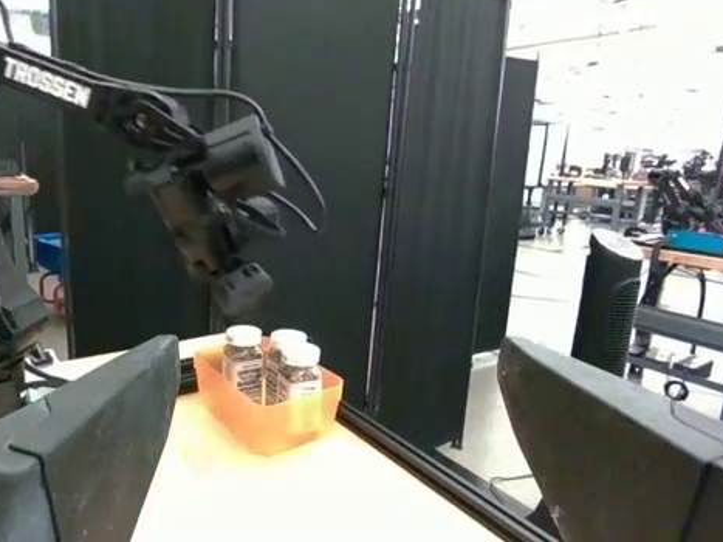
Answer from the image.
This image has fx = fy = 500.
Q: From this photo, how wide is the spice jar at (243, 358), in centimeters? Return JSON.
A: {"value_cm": 4.9}
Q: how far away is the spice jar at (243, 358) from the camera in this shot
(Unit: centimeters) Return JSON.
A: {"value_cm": 60.0}
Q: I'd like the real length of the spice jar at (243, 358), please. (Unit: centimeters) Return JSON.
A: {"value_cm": 8.2}
